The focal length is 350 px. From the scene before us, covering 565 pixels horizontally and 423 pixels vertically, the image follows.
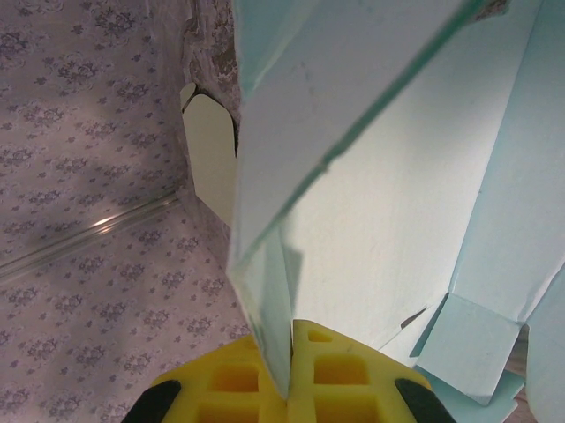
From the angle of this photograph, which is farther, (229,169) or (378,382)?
(229,169)

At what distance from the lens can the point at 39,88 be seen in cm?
45.9

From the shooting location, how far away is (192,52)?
14.38 inches

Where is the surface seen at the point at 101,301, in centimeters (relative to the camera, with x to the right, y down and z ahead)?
(-36.8, 18.3, 69.3)

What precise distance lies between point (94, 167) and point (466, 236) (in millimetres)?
646

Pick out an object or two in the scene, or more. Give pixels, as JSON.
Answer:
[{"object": "paper box", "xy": [371, 220]}]

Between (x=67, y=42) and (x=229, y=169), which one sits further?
(x=67, y=42)

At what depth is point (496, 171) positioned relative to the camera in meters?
0.135

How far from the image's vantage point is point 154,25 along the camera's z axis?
426 millimetres

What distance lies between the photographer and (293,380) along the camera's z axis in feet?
0.210

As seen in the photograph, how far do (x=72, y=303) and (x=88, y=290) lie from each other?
1.43 inches

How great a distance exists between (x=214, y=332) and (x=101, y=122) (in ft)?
1.467

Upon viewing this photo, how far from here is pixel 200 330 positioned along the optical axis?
70.0cm

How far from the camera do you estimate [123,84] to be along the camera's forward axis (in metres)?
0.525

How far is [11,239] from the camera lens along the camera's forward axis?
64.8 cm

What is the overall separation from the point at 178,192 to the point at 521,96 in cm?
70.7

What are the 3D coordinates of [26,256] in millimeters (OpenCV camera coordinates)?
(-524, 92, 693)

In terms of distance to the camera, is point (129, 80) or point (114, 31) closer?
point (114, 31)
